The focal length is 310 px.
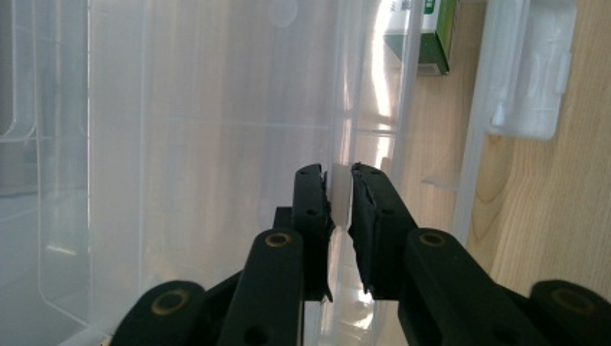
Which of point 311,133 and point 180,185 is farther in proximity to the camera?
point 180,185

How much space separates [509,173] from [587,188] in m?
0.042

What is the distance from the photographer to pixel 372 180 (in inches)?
3.85

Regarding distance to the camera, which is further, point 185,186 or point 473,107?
point 185,186

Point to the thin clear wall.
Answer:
(339, 195)

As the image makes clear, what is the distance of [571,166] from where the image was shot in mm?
198

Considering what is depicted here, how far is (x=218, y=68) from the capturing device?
206mm

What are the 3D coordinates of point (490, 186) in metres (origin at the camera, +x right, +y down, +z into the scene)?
(0.131, 0.010, 0.221)

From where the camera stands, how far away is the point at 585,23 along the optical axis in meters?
0.191

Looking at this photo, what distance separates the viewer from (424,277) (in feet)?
0.199

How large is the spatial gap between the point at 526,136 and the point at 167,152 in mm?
227

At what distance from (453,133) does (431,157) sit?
23 mm

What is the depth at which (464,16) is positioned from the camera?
221mm

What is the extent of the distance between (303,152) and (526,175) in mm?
154

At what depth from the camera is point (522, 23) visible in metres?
0.126

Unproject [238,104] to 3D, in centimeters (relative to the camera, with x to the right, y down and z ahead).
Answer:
(-4.4, -4.4, 20.2)

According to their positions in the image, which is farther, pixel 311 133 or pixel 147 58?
pixel 147 58

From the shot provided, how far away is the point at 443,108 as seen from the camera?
0.232 metres
